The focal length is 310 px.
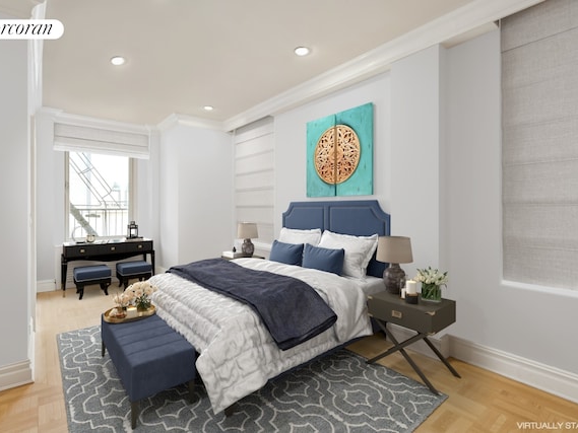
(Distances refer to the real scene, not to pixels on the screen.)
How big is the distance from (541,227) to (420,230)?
86cm

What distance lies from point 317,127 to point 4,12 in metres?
3.06

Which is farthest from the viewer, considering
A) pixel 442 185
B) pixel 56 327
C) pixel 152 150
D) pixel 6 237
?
pixel 152 150

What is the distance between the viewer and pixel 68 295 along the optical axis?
4.68 m

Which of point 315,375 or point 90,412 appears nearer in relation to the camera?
point 90,412

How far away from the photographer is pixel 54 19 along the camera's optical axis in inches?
100

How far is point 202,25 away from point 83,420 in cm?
310

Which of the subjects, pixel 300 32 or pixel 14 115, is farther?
pixel 300 32

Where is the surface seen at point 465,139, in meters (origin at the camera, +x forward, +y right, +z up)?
(2.75, 1.52, 0.67)

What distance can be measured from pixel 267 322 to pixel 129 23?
8.99 ft

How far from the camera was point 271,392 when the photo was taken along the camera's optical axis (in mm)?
2206

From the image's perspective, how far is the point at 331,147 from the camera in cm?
387

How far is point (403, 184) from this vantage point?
3034mm

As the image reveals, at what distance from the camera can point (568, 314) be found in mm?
2245

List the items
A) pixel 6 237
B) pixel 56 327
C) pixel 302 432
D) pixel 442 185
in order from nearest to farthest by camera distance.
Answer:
pixel 302 432 < pixel 6 237 < pixel 442 185 < pixel 56 327

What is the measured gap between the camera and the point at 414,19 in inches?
106

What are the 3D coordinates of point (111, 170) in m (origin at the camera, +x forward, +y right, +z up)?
(5.71, -3.32, 0.85)

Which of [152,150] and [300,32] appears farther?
[152,150]

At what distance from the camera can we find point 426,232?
2.87 meters

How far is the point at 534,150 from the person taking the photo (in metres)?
2.44

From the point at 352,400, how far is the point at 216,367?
975 mm

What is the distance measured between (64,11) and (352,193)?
3.15 metres

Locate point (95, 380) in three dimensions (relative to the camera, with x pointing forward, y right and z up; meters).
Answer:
(2.34, -1.48, -1.26)
